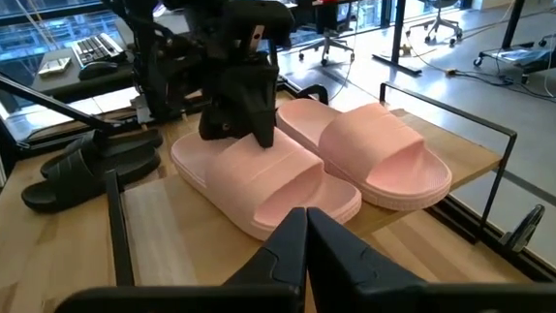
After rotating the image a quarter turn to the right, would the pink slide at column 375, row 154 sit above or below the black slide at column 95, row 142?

Below.

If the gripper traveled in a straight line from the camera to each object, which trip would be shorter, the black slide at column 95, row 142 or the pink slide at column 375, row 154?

The pink slide.

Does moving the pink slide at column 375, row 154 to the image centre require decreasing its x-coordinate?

Yes.

